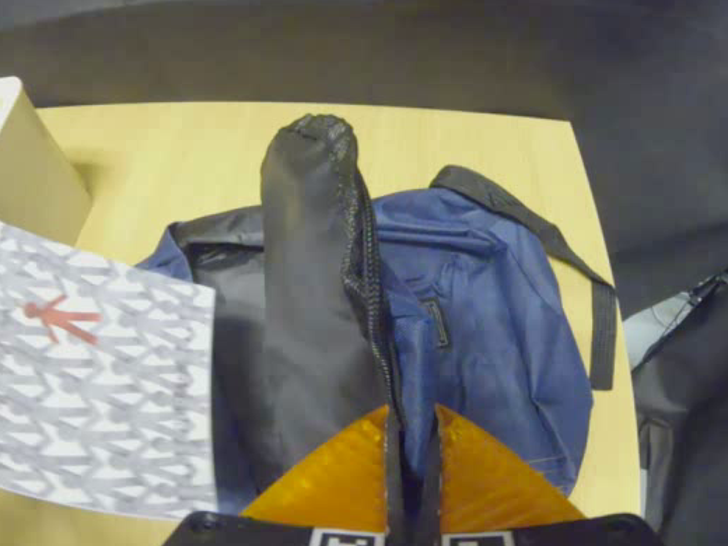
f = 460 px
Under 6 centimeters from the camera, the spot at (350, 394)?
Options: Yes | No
No
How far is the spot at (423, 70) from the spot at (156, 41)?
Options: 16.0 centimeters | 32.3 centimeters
32.3 centimeters
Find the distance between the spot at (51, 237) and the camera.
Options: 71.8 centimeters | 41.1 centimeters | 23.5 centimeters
41.1 centimeters
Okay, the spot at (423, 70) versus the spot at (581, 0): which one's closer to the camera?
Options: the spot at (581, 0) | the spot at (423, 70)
the spot at (581, 0)
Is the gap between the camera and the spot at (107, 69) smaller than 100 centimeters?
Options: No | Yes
Yes
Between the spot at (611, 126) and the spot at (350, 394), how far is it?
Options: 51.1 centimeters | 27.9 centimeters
51.1 centimeters
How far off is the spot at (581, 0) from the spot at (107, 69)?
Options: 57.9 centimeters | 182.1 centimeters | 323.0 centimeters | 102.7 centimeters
57.9 centimeters
